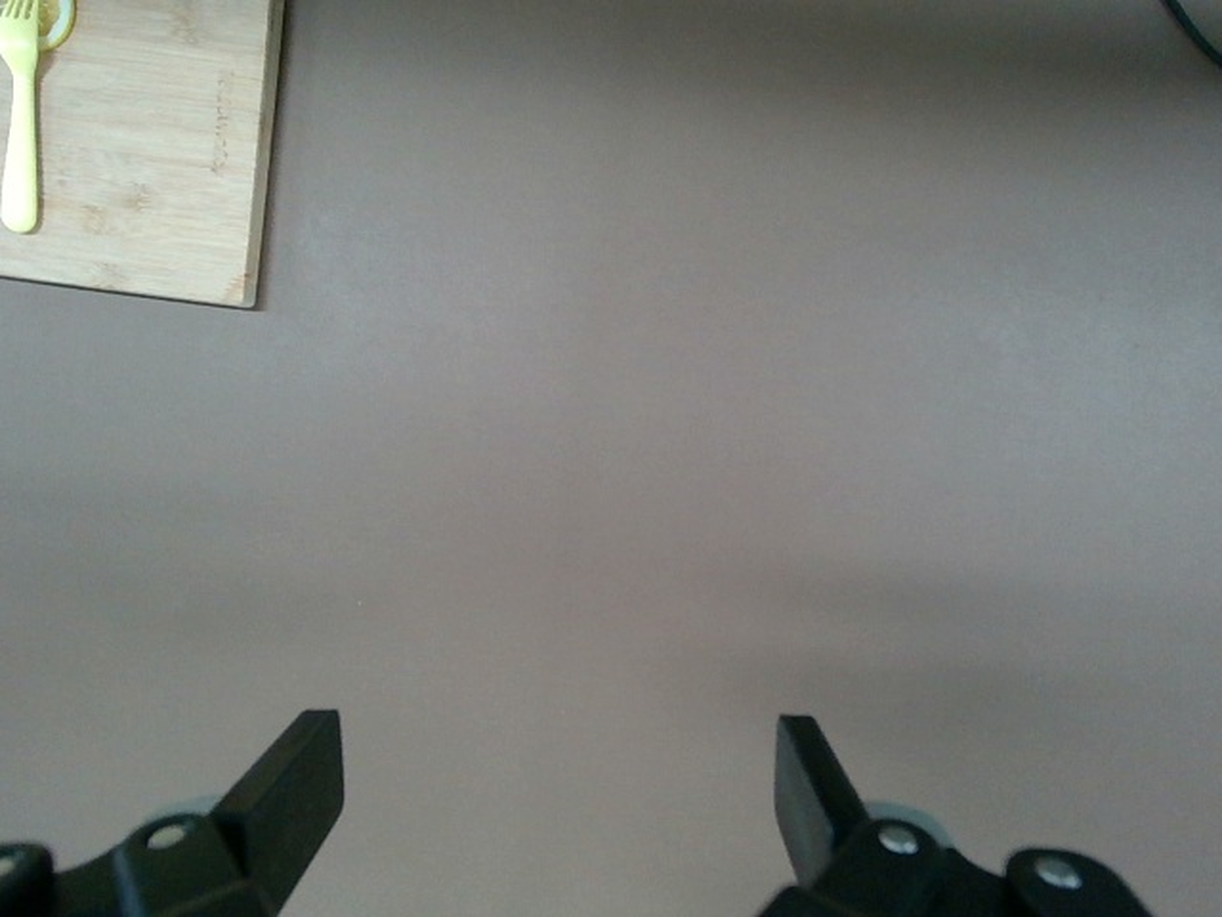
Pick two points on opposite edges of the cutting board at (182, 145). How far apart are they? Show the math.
True span ≈ 16.0 cm
Endpoints: (41, 130), (267, 154)
Span in pixels = √((267 - 41)² + (154 - 130)²) = 227 px
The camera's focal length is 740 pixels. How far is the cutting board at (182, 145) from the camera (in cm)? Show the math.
Distance from the camera = focal length · true span / span in pixels = 740 · 16.0 / 227 = 52.2 cm
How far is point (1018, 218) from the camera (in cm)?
50.7
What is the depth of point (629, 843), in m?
0.551
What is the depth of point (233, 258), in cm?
51.4
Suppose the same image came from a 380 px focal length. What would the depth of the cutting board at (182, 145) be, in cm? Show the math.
Distance from the camera = focal length · true span / span in pixels = 380 · 16.0 / 227 = 26.8 cm
